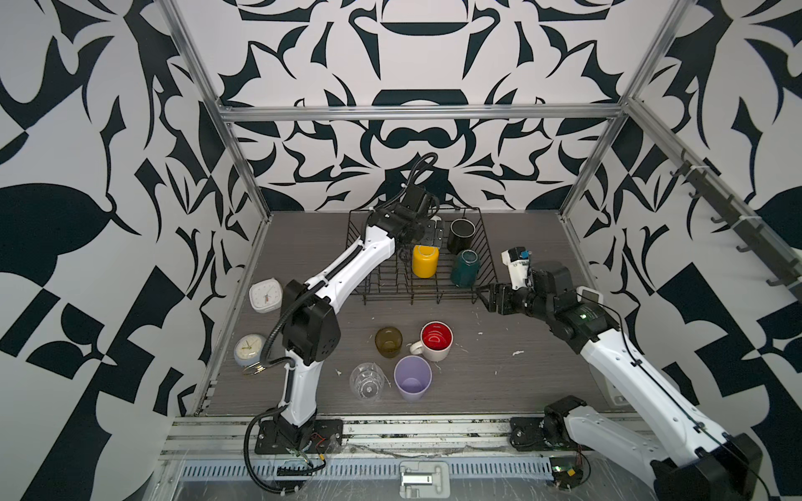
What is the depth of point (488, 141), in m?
1.054
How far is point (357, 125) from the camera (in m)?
1.002
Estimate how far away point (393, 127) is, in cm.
101.3
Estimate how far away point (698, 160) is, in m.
0.713
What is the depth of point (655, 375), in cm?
46.1
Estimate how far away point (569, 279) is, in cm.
57.7
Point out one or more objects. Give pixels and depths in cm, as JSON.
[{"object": "cream mug dark green outside", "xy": [467, 261], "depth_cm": 92.1}, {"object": "white mug red inside", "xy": [436, 340], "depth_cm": 89.6}, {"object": "black mug", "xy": [462, 231], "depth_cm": 101.8}, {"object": "olive green glass cup", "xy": [388, 341], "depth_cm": 89.5}]
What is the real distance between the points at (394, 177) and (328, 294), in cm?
73.2
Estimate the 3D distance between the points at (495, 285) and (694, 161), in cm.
53.2
